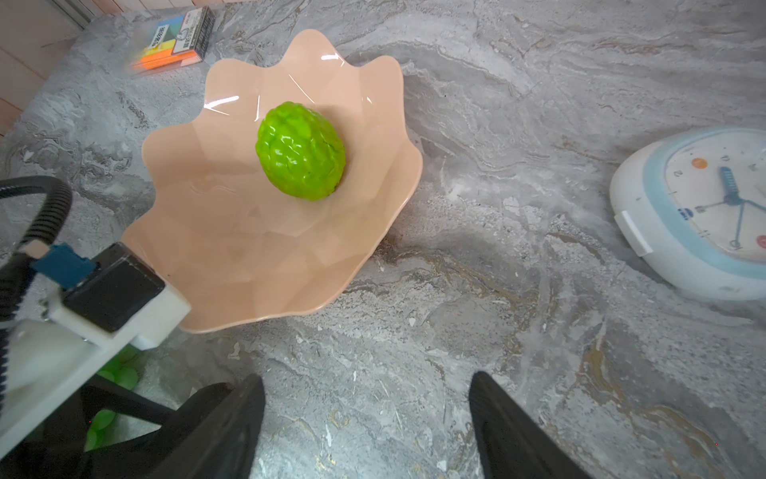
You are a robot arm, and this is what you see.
How far should you strafe to line up with the bumpy lime-green ball at 299,147 in millimeters? Return JSON. Positive means right.
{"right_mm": -54}
Using the camera on the wrist, should the hand be nudged up or down to point right at the clock? Return JSON.
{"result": "up"}
Relative to the hand, does the clock fall on the left or right? Return JSON.
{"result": "right"}
Along the gripper's axis, how far is the bumpy lime-green ball at 299,147 ahead of the jaws in millimeters? Return JSON.
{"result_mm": 150}
What forward distance along the gripper's pointing direction separates the fingertips from the clock in millimeters? Return JSON.
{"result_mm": 113}
The bumpy lime-green ball at 299,147: how far above or below the gripper axis, as the wrist camera sees it in millimeters? Return JSON. Positive means down.
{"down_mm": -53}
